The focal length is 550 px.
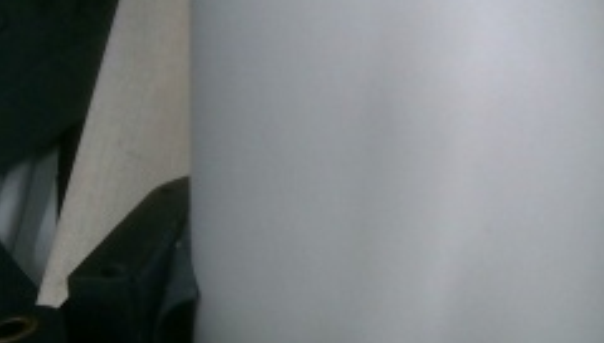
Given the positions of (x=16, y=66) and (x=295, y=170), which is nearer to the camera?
(x=295, y=170)

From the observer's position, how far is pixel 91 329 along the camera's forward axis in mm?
69

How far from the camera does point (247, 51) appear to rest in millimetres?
72

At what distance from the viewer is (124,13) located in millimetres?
184

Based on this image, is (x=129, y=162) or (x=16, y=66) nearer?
(x=129, y=162)

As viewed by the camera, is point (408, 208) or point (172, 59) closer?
point (408, 208)

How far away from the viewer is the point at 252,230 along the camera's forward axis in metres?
0.070

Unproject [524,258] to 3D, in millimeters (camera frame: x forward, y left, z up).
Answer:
(62, -26, -10)

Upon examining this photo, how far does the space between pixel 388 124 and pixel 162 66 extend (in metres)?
0.132

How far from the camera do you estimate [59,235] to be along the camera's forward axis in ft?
0.568

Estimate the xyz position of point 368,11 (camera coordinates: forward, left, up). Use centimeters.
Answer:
(6.6, -0.8, 2.0)

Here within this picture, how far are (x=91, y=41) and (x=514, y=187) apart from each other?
0.255m

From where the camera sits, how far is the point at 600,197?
66 mm

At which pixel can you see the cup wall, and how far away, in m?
(411, 170), 0.064 m

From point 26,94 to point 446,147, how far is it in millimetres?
244

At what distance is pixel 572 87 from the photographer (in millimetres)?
66

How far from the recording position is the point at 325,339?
0.064 metres
